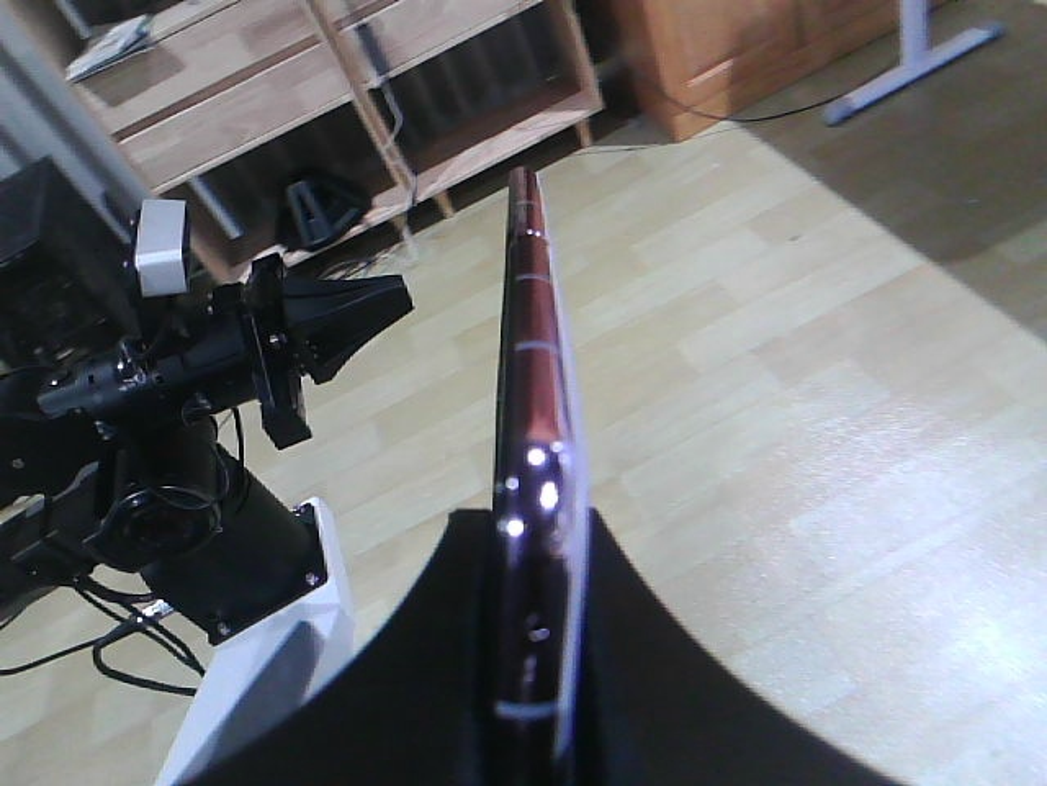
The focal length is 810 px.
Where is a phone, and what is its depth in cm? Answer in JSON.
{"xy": [534, 359], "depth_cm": 11.2}
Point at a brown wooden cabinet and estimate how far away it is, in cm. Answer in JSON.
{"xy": [735, 49], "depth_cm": 209.5}
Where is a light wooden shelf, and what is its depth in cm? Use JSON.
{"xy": [328, 99], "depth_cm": 205.1}
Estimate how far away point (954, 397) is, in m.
1.379
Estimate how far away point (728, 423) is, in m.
1.514
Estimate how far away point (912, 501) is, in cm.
128.2
